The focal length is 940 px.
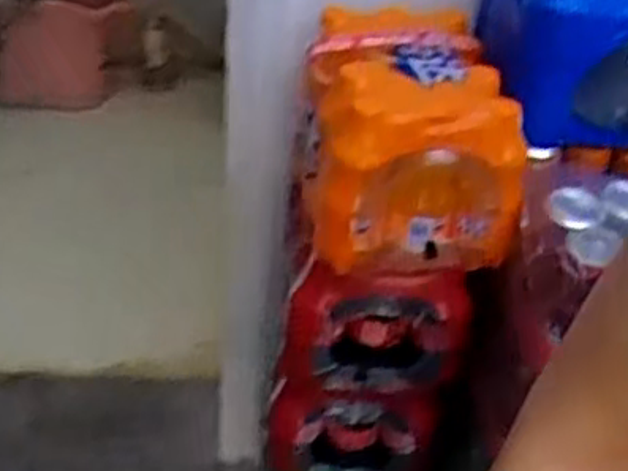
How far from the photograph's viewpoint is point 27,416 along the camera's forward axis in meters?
1.580

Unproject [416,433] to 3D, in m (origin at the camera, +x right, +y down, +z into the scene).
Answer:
(0.118, 0.227, 1.063)

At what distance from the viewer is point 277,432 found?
107.6cm

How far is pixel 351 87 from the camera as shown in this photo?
0.840 metres

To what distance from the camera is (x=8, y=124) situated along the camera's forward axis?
82.26 inches

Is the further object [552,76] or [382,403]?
[382,403]

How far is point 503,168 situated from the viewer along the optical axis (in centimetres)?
84.5

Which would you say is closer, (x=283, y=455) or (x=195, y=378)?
(x=283, y=455)

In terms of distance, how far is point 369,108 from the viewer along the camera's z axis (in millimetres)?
812

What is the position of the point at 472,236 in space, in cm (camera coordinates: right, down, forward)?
(14.9, 0.1, 87.8)

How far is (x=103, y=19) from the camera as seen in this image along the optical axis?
7.326 ft

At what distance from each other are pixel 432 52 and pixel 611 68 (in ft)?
0.560

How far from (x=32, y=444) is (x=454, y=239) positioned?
0.890 meters

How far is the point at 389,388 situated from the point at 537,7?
1.358 ft

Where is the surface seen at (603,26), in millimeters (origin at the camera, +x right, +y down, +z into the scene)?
(271, -196, 870)

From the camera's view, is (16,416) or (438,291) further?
(16,416)

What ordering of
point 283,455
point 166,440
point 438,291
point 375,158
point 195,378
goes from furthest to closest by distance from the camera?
point 195,378 → point 166,440 → point 283,455 → point 438,291 → point 375,158

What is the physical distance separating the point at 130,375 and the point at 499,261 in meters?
0.954

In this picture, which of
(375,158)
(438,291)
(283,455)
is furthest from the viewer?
(283,455)

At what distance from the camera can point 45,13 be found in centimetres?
225.4

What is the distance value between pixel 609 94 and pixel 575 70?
5.1 centimetres

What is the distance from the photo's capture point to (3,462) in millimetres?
1453

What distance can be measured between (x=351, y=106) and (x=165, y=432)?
2.793 ft
